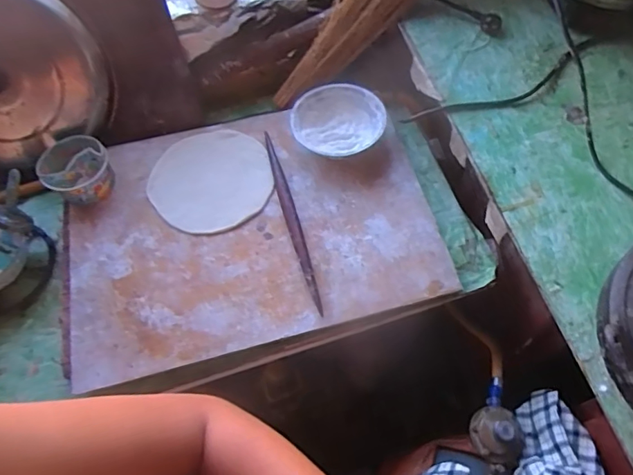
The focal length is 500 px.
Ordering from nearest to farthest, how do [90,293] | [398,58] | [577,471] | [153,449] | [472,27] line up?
1. [153,449]
2. [577,471]
3. [90,293]
4. [472,27]
5. [398,58]

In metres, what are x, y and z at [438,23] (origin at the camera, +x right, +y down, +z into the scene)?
(0.223, -0.389, 0.899)

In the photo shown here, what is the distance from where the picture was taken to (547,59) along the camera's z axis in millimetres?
841

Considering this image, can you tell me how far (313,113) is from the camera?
0.93 metres

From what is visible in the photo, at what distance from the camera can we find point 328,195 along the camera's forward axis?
0.86 meters

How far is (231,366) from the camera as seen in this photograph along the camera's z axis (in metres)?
0.76

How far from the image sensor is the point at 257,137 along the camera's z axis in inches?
36.63

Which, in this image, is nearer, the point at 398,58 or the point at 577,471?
the point at 577,471

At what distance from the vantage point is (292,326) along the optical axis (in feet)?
2.47

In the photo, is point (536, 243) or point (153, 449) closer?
point (153, 449)

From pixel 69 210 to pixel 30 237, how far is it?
76 mm

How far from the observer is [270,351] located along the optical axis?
2.507 ft

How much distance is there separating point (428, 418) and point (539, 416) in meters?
0.62

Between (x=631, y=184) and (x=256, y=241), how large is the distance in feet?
1.93

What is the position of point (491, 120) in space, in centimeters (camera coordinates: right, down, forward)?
(28.1, -18.8, 78.5)

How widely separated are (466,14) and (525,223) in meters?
0.44

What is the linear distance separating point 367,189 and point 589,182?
1.149 feet

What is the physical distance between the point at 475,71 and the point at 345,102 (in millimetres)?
237

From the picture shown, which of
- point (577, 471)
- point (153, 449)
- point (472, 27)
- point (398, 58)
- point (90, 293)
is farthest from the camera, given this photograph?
point (398, 58)

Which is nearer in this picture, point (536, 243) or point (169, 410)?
point (169, 410)

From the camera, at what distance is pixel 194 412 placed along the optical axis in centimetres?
37.2

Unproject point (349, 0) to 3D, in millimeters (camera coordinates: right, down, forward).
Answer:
(61, -435, 919)

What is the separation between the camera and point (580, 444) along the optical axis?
71.7cm
